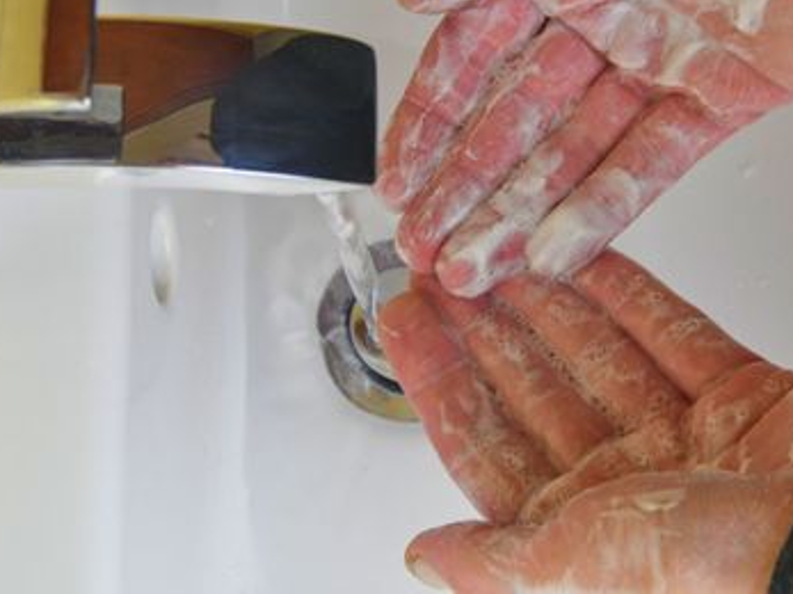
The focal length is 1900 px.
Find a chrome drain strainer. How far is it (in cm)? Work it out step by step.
Pixel: (362, 343)
Endpoints: (369, 412), (371, 245)
Size in the image = √((371 − 369)² + (412 − 245)²) = 167 px
True size ≈ 6.3 cm
Depth = focal length × true size / size in the image = 1900 × 6.3 / 167 = 71.7 cm
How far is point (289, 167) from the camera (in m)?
0.556
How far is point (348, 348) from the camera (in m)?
0.718
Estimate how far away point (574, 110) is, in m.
0.666
